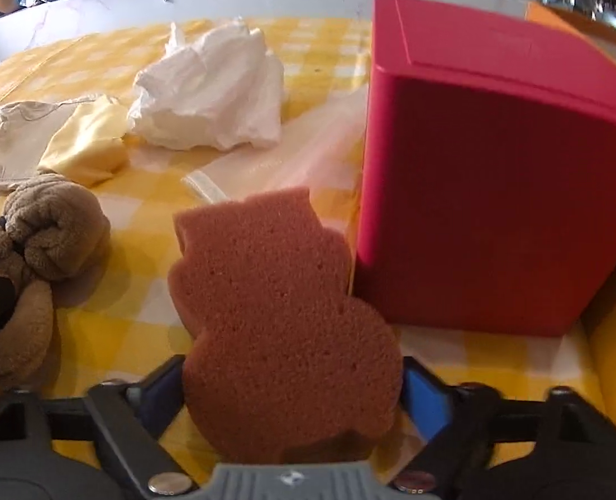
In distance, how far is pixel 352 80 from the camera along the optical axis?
1.164ft

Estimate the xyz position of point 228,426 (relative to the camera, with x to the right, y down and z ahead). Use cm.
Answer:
(-2.3, 5.1, 11.2)

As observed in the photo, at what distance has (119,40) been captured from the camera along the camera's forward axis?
0.486m

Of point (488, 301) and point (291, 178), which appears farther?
point (291, 178)

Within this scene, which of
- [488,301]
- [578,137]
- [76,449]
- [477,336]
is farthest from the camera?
[477,336]

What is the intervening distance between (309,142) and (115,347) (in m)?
0.184

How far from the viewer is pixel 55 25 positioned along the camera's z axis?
5.263 feet

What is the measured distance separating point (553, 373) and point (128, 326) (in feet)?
0.660

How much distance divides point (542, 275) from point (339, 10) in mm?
1640

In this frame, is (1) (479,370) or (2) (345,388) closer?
(2) (345,388)

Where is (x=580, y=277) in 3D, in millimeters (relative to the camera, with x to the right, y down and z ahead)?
(108, 10, 140)

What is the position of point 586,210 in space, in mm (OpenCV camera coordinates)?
(93, -14, 118)

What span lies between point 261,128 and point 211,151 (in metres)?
0.038

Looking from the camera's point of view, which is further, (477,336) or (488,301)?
(477,336)

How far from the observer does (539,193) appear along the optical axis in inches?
4.64

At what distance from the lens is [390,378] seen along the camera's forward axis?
0.121 meters

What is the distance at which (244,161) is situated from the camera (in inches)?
10.60

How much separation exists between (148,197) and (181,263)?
11.8 centimetres

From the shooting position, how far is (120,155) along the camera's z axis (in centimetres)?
26.7

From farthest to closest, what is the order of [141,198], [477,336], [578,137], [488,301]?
[141,198]
[477,336]
[488,301]
[578,137]

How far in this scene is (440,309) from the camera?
16.7 centimetres

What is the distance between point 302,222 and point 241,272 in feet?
0.106

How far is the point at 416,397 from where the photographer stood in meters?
0.112
